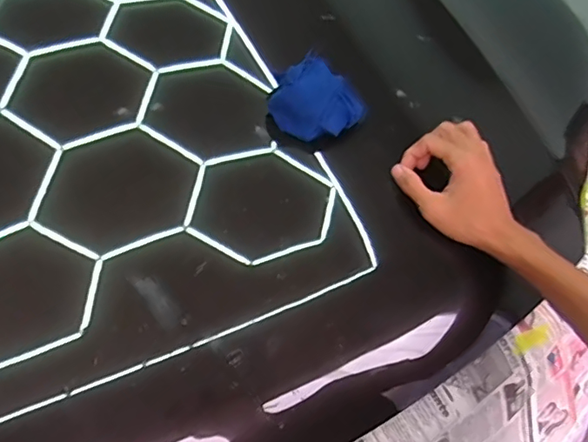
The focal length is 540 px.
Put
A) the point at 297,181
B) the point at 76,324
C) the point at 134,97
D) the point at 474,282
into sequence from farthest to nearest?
the point at 134,97
the point at 297,181
the point at 76,324
the point at 474,282

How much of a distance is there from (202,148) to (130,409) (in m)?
1.314

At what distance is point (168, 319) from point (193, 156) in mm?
1123

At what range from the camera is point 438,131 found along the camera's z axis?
0.564 metres

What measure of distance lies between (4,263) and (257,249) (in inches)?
26.83

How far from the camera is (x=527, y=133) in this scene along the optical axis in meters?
0.694

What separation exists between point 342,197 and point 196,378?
107.8 cm

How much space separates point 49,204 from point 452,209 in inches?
52.58

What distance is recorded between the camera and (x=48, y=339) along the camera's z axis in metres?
1.275

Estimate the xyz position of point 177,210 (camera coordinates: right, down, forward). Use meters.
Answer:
(-0.338, -0.029, 1.561)

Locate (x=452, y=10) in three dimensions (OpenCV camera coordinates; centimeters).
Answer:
(23.8, -31.5, 80.4)

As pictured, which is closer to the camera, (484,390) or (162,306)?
(162,306)

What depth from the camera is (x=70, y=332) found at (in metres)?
1.278

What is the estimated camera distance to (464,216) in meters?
0.524

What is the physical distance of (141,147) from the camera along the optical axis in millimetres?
1552

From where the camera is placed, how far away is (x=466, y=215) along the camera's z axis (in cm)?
52.4

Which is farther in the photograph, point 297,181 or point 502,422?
point 297,181

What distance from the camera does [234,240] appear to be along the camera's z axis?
1576mm

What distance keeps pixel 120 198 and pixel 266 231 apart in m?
0.437

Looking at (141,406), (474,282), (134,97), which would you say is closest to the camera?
(141,406)

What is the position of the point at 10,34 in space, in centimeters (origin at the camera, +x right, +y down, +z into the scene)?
(-96.9, -63.8, 183.4)

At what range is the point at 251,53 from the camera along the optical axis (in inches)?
73.17
